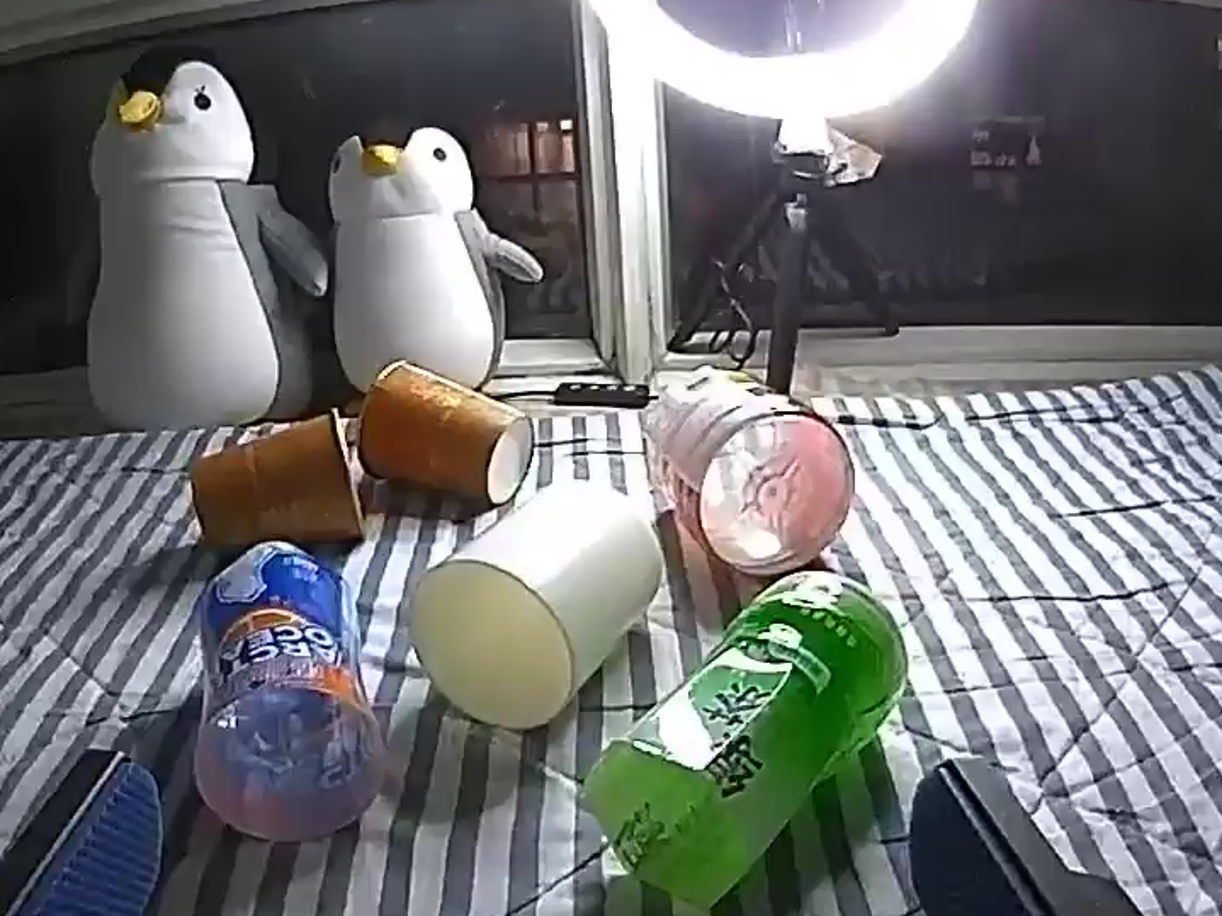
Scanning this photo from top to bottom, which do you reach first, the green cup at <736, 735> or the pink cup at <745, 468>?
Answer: the pink cup
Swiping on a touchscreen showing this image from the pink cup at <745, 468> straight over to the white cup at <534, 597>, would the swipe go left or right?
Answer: left
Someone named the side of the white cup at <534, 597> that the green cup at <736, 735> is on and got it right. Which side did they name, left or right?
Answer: right
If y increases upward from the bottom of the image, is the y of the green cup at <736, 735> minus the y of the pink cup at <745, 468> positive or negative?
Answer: negative
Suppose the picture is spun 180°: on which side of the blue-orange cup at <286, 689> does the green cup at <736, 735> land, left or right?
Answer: left
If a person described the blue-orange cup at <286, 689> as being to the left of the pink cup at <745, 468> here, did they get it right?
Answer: yes
